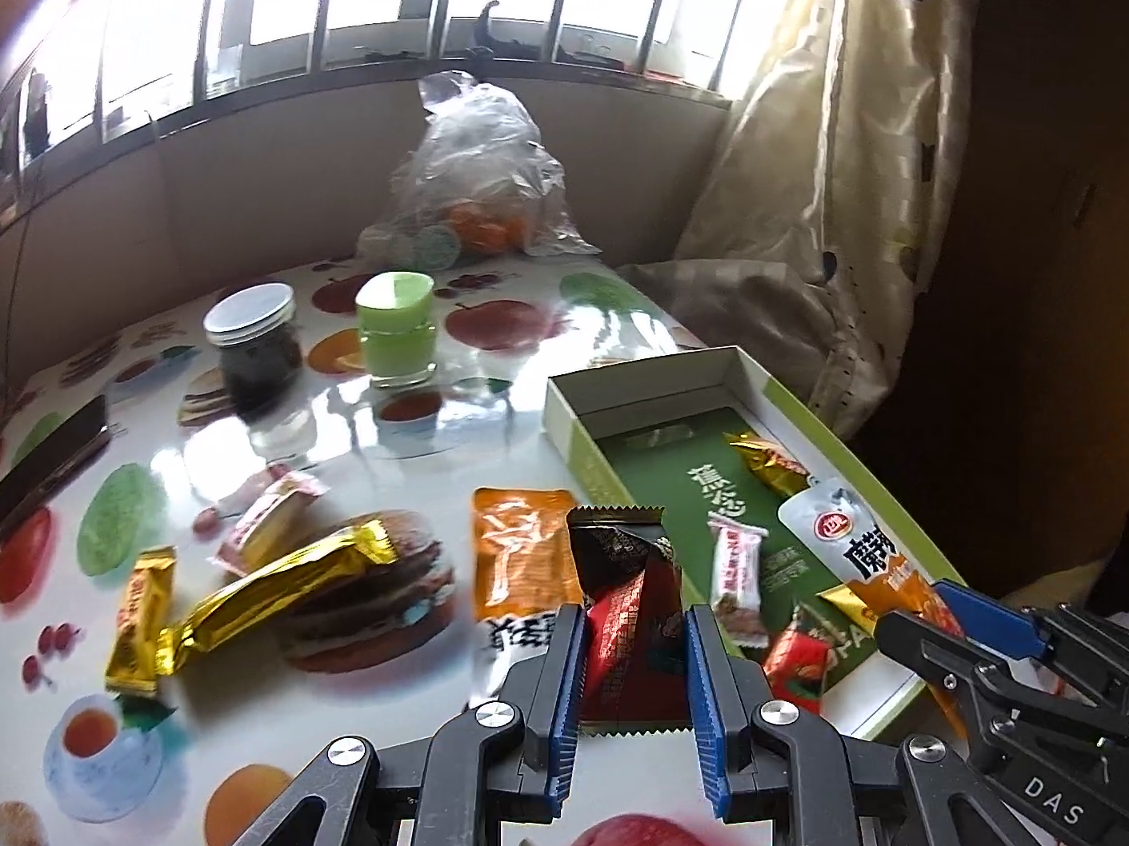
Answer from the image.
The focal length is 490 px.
Comparing how far the red-and-black packet at <635, 667> and the green-rimmed box are from the camera, the nearer is the red-and-black packet.
At its longest, the red-and-black packet at <635, 667> measures roughly 2.2 inches.
Width-wise, the red-and-black packet at <635, 667> comes in at 0.9 inches.
